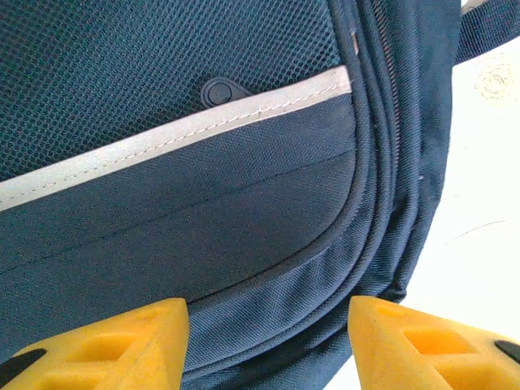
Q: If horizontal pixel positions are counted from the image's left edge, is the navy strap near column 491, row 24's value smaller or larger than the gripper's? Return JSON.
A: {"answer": "larger"}
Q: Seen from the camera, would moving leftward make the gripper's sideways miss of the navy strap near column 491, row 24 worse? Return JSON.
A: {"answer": "yes"}
